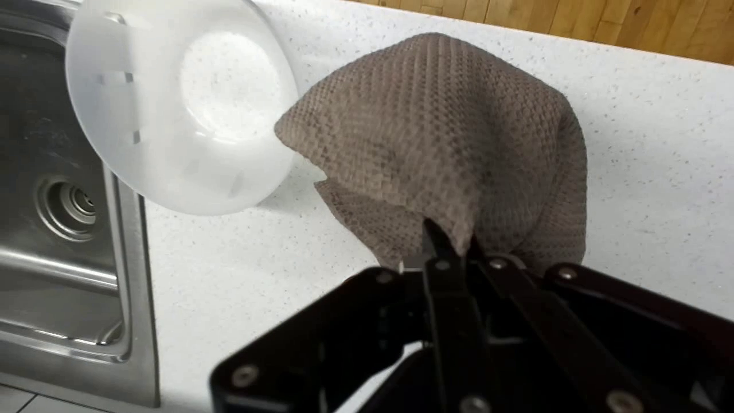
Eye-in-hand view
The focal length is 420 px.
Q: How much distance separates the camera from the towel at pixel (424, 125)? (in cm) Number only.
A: 15.7
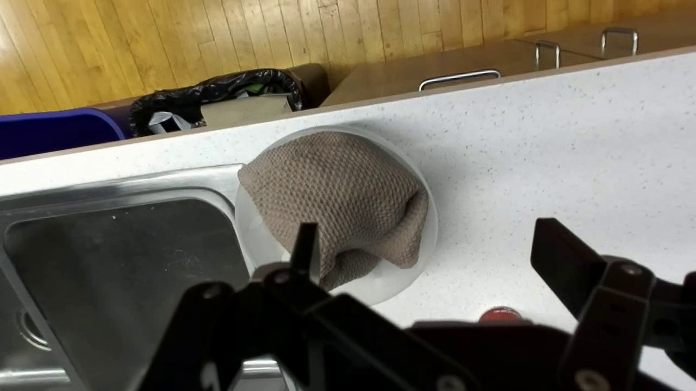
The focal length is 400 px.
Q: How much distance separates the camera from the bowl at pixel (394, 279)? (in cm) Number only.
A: 43.9
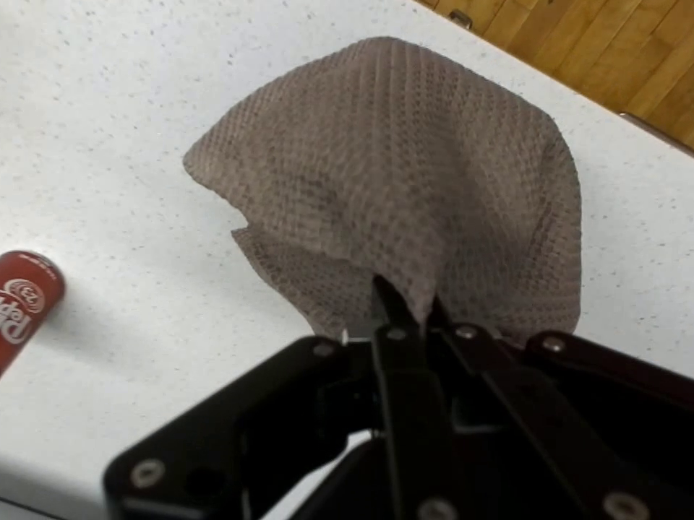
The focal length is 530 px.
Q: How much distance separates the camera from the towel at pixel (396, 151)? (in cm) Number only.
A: 15.9
